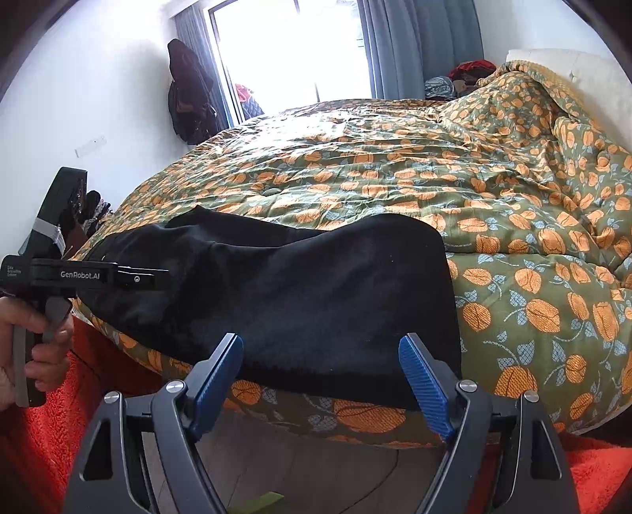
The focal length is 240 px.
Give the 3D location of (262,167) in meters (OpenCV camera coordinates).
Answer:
(-0.143, -0.264, 0.560)

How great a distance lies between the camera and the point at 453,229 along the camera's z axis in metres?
0.263

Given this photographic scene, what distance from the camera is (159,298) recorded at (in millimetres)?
260

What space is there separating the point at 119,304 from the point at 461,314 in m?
0.422

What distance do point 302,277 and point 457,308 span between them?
14.6cm

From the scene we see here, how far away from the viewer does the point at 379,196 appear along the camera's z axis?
1.243 feet

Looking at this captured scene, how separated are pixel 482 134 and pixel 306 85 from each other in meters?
2.495

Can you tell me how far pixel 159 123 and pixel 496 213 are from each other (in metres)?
2.987

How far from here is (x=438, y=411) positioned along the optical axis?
67 millimetres

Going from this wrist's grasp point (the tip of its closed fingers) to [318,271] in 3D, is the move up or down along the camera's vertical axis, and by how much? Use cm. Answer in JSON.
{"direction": "up", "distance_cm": 3.7}

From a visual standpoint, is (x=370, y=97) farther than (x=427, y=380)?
Yes

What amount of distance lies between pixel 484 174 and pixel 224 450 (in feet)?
3.044

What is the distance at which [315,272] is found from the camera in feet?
0.743

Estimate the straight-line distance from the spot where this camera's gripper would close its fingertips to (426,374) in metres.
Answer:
0.062

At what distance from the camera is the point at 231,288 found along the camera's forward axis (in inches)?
9.76

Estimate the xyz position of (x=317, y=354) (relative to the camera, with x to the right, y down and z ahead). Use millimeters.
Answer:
(-1, 62, 176)

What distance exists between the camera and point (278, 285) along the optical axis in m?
0.233

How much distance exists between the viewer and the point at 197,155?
1043 mm

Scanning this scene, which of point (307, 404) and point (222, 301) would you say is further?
point (222, 301)

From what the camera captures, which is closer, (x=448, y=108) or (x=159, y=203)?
(x=159, y=203)

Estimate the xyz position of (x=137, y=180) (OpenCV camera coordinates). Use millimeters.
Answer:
(-1784, -903, 1776)

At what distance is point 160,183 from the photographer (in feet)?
2.569

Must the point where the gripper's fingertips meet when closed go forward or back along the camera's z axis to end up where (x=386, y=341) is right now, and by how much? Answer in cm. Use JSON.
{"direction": "forward", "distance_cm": 3.5}

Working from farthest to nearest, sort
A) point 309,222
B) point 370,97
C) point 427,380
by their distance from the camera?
1. point 370,97
2. point 309,222
3. point 427,380

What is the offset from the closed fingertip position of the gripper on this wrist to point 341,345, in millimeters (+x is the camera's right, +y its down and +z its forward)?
(16, 18, 46)

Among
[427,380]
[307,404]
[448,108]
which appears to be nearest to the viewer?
[427,380]

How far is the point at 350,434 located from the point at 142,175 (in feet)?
8.809
